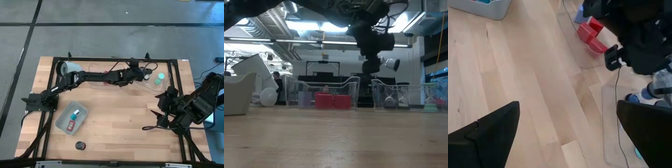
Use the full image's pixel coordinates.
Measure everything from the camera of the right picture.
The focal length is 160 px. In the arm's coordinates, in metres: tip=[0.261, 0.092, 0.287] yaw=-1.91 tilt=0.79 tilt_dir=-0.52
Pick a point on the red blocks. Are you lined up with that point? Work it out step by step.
Red blocks: at (591, 34)
Going straight down, the gripper lands at: (537, 138)
Gap right in the picture ≈ 0.151 m
Gap up in the picture ≈ 0.308 m
Picture right, in the arm's axes = (cos(yaw), sin(yaw)) = (cos(-1.91), sin(-1.91)) = (-0.333, -0.943)
Picture up, in the arm's axes = (-sin(yaw), cos(yaw)) = (0.943, -0.333)
Move = gap right × picture right + gap up × picture up = 0.151 × (-0.333, -0.943) + 0.308 × (0.943, -0.333) = (0.240, -0.245) m
Target = tip + move = (0.261, 0.092) + (0.240, -0.245) = (0.501, -0.153) m
Length of the move = √(0.240² + (-0.245)²) = 0.343 m
Lined up (within 0.02 m)? 0.343 ≥ 0.02, so no
